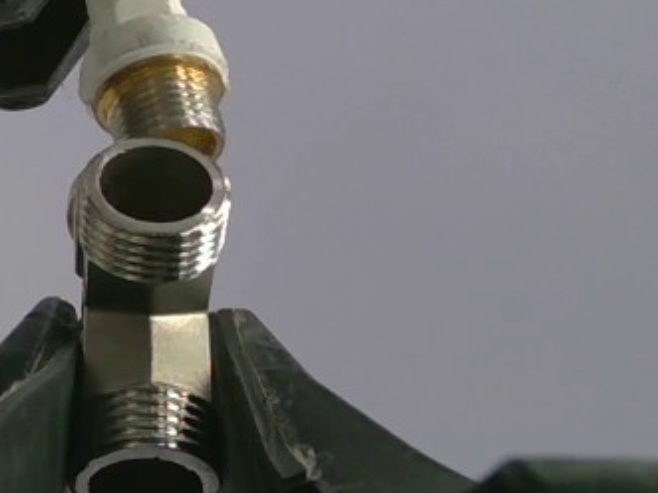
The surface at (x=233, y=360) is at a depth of 0.110 meters.
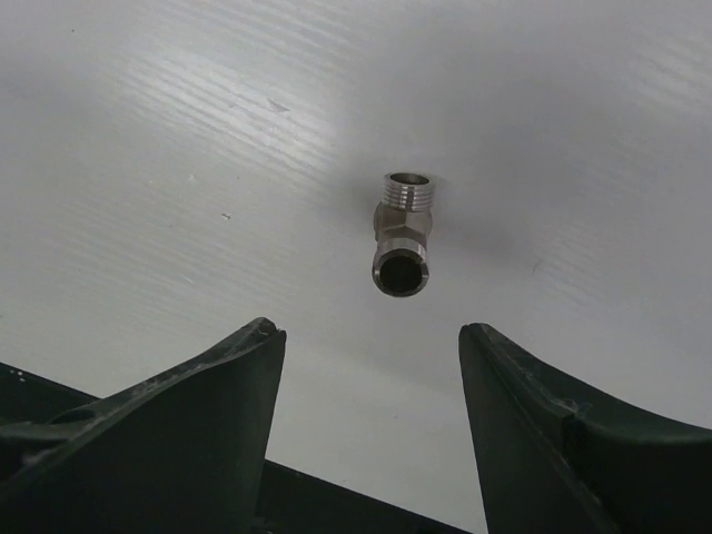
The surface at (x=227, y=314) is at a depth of 0.250 meters.
